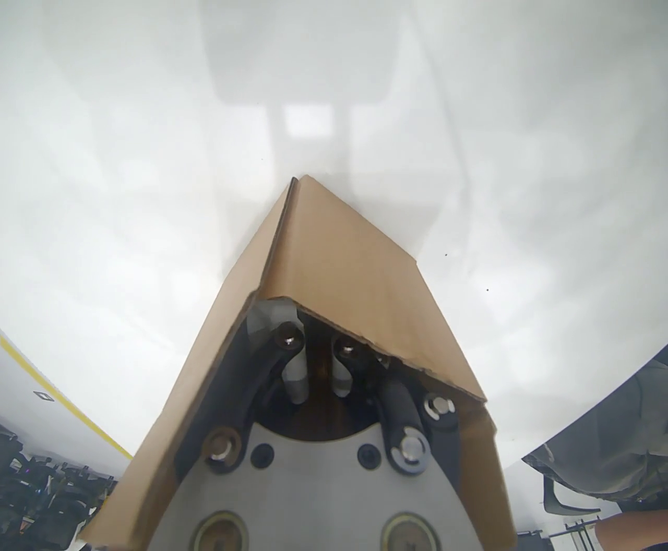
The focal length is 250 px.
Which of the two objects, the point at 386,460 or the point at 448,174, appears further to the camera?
the point at 448,174

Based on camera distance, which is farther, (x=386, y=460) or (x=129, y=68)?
(x=129, y=68)

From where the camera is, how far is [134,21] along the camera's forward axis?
0.079 metres

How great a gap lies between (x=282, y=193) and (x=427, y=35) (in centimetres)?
8.1

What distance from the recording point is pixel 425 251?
0.140 meters

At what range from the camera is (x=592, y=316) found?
0.177 m

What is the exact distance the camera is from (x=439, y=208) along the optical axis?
0.410 feet

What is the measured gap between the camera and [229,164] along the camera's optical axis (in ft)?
0.363

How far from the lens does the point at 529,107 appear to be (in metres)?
0.097

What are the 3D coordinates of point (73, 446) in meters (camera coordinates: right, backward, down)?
(-2.298, -2.102, 1.548)

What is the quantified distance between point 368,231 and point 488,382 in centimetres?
20.9

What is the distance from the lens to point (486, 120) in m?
0.101

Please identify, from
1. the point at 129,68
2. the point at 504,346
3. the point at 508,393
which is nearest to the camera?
the point at 129,68

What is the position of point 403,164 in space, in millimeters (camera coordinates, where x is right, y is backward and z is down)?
(38, -112, -53)

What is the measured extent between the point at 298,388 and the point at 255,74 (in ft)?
0.389

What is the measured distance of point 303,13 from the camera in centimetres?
8.0

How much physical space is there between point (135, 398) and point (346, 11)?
32.2cm

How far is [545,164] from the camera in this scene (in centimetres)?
11.1

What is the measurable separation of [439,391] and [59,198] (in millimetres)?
191

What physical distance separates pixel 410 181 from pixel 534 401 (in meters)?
0.293

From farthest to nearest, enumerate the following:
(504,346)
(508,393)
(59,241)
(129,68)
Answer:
(508,393)
(504,346)
(59,241)
(129,68)

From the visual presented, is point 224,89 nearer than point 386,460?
No

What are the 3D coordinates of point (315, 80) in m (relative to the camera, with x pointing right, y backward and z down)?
(-0.001, -0.093, -0.077)
